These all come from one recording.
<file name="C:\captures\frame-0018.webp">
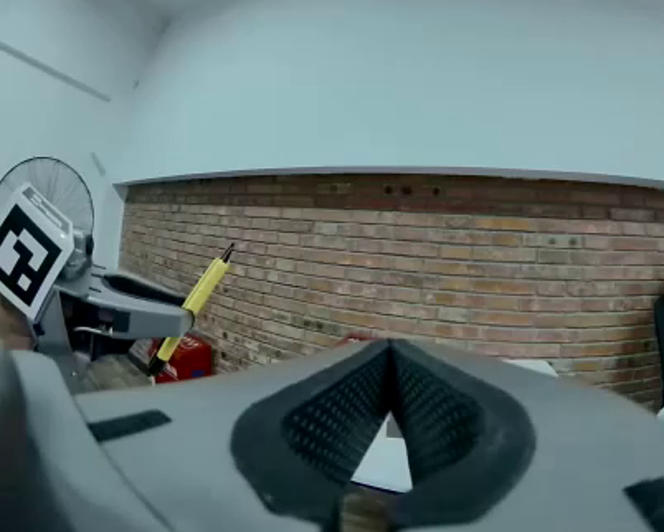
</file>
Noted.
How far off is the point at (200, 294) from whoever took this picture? 10.1 inches
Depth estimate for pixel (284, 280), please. 44.6 inches
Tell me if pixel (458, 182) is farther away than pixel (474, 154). Yes
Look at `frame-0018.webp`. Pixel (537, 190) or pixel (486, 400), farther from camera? Pixel (537, 190)
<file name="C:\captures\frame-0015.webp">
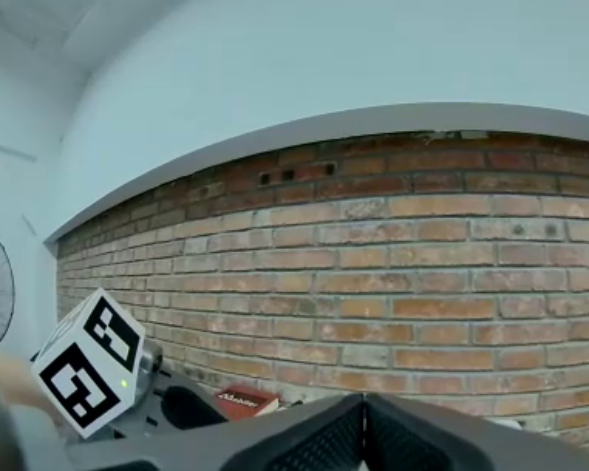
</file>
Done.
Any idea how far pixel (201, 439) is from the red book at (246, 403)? 21.9 inches
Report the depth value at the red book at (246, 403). 19.4 inches
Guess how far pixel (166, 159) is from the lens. 27.3 inches
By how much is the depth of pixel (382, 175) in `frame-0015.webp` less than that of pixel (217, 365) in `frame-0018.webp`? 33.2 inches
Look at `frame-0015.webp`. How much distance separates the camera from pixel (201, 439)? 2.3 inches
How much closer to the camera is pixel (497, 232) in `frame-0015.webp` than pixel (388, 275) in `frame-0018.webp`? 22.0 inches
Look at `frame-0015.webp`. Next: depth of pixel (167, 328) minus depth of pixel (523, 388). 20.1 inches
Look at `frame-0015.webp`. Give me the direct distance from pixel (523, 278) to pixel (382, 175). 15.6 inches
